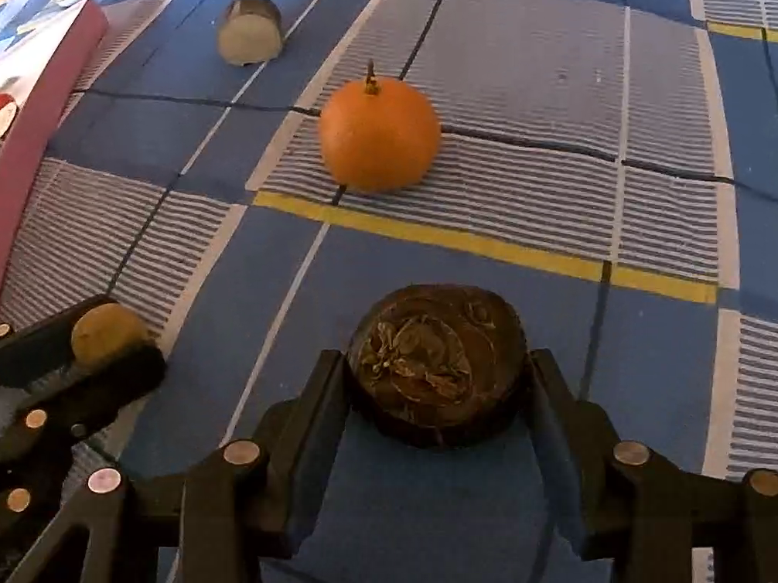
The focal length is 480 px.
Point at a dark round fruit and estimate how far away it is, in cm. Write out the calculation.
Position in the image: (439, 364)
Edges: (349, 365), (527, 365)
Size in the image = 527 - 349 = 178 px
Real size ≈ 4.1 cm
Distance = focal length · real size / size in the image = 480 · 4.1 / 178 = 11.1 cm
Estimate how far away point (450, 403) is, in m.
0.100
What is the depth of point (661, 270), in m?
0.135
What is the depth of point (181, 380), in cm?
13.1
